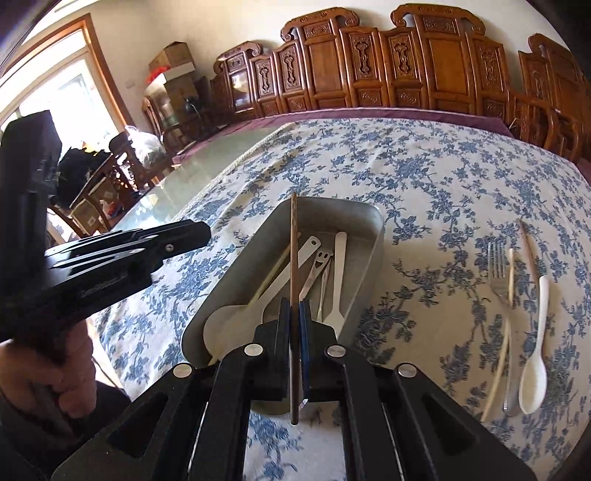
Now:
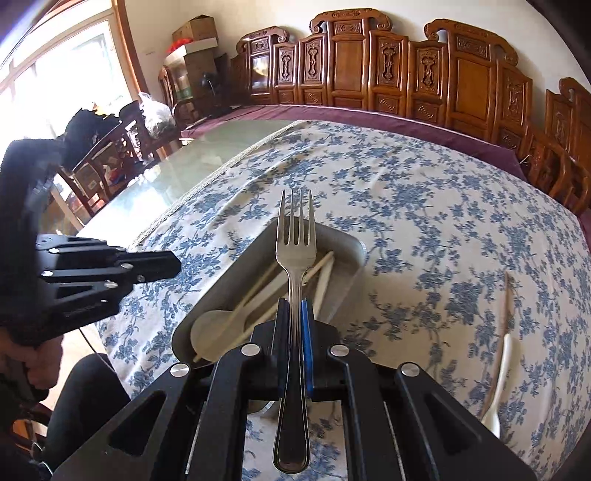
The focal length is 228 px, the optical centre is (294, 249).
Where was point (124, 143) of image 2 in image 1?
[117, 175]
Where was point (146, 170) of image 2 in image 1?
[142, 198]
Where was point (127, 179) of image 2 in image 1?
[125, 210]
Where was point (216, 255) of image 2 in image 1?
[223, 256]
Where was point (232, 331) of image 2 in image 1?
[249, 324]
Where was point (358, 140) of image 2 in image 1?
[349, 129]
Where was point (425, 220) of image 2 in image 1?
[432, 185]
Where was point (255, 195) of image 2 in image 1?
[255, 194]
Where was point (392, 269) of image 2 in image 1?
[412, 235]
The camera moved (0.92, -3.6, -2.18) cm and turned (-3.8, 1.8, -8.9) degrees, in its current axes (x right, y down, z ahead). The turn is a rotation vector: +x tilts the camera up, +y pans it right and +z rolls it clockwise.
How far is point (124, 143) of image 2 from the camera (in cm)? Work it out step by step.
Same point in image 1: (117, 175)
Lens distortion: too large to triangulate
Depth by eye ~ 85.2 cm
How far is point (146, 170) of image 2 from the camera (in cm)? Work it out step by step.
Same point in image 1: (142, 198)
Lens distortion: too large to triangulate
Depth by eye ~ 102.7 cm
